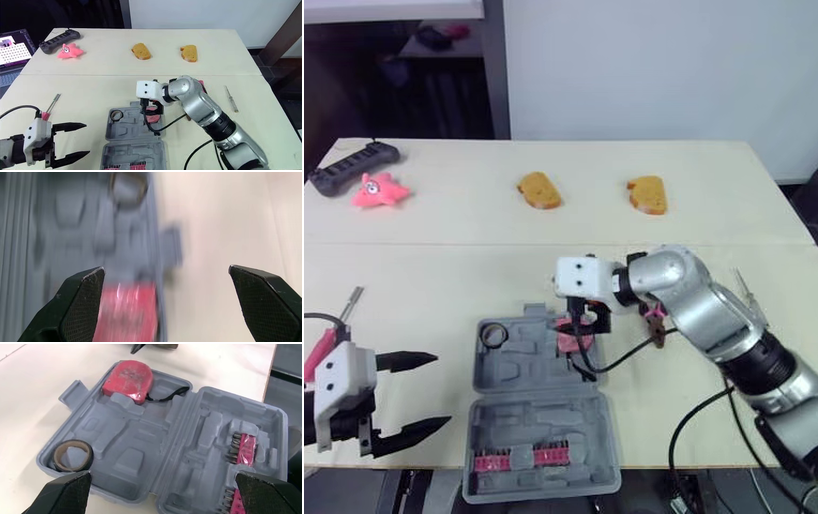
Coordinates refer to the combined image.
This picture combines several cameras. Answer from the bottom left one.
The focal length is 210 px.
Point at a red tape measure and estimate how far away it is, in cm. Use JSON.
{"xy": [127, 381], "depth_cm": 28.3}
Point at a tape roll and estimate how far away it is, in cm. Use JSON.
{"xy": [73, 454], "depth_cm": 22.7}
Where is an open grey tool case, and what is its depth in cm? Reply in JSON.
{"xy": [134, 449], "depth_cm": 23.7}
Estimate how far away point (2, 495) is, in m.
0.21
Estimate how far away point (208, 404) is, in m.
0.29
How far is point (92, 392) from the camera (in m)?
0.27
